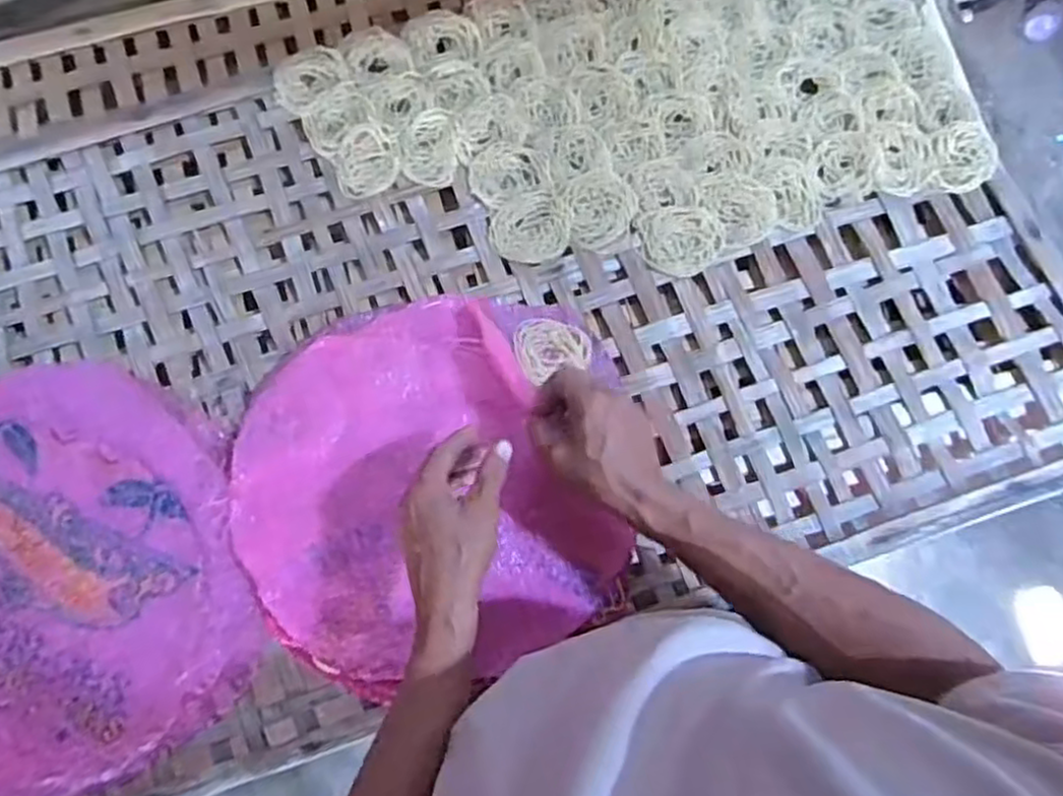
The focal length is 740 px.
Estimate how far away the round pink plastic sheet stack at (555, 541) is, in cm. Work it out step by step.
Opposite edges: (388, 308), (388, 701)
Physical span: about 34.5 cm
Apparent span = 701 - 308 = 393 px
Distance = focal length * physical span / apparent span = 740 * 34.5 / 393 = 65.0 cm
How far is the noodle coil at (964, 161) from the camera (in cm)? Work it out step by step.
Opposite edges: (961, 120), (961, 194)
Physical span: about 7.2 cm
Apparent span = 194 - 120 = 74 px
Distance = focal length * physical span / apparent span = 740 * 7.2 / 74 = 72.0 cm
